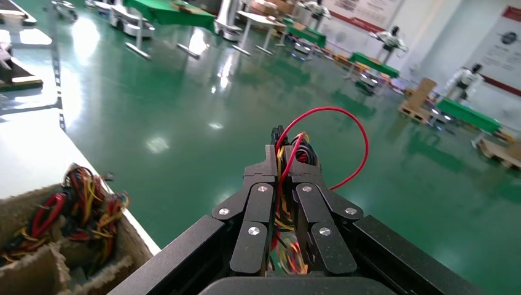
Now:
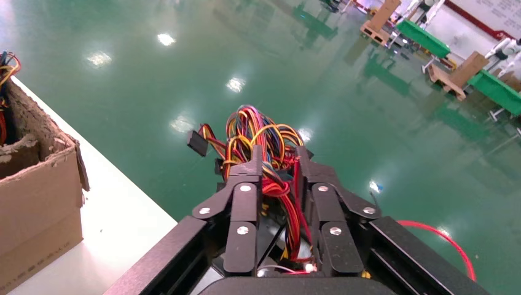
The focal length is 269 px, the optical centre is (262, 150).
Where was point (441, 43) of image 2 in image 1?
[488, 118]
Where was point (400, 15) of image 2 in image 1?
[438, 94]
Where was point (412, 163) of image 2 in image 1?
[478, 250]
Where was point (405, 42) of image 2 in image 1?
[448, 118]
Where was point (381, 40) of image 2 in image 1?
[421, 119]
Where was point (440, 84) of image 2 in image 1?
[497, 159]
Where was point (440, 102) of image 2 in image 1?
[501, 178]
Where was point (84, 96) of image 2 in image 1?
[147, 184]
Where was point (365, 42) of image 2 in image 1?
[405, 121]
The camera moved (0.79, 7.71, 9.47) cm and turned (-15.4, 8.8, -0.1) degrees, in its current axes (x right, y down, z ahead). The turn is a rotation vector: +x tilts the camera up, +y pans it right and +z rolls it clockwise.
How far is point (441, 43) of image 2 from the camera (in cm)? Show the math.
In image 1: (488, 118)
Lens distortion: small
Without the rotation = (488, 118) rotated by (15.4, -8.8, 0.1) degrees = (437, 49)
Parallax in y = 49 − 43 = 6 px, too small to triangulate
Depth ≈ 508.6 cm
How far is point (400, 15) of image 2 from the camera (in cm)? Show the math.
In image 1: (438, 94)
Lens distortion: small
Without the rotation = (438, 94) rotated by (15.4, -8.8, 0.1) degrees = (397, 21)
Parallax in y = 21 − 15 = 6 px, too small to triangulate
Depth ≈ 578.8 cm
